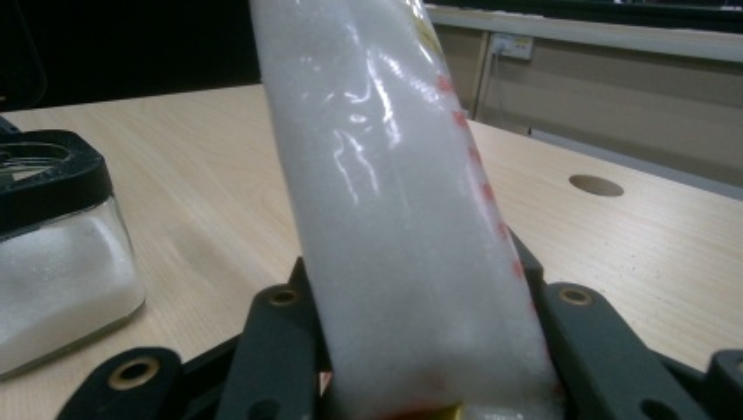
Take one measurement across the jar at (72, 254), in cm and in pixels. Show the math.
Physical span ≈ 9.7 cm
Edge pixels: (72, 132), (72, 342)
Span in pixels = 342 - 132 = 210 px
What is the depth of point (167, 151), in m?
0.381
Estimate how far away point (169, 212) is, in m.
0.284
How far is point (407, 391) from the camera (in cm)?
6.2
